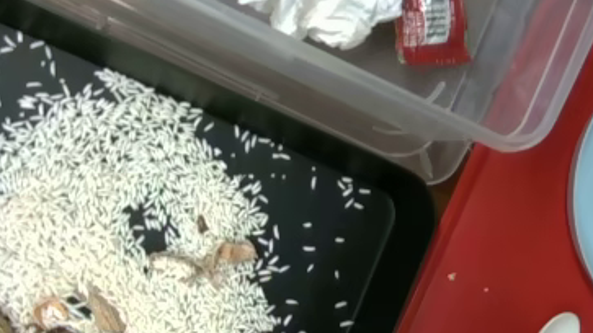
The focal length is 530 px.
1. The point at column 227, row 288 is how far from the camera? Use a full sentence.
Seen from the camera, the point at column 227, row 288 lies at a depth of 28 cm.
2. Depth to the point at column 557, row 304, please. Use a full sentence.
The camera is separated from the point at column 557, row 304 by 31 cm.
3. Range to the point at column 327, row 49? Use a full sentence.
The point at column 327, row 49 sits 29 cm from the camera.
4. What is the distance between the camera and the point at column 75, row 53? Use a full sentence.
From where the picture was taken, the point at column 75, row 53 is about 28 cm away.
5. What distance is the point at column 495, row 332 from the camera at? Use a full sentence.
The point at column 495, row 332 is at a depth of 30 cm.
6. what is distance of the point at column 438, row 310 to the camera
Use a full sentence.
The point at column 438, row 310 lies at roughly 30 cm from the camera.
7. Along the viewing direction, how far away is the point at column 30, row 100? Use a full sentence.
The distance from the camera to the point at column 30, row 100 comes out to 28 cm.
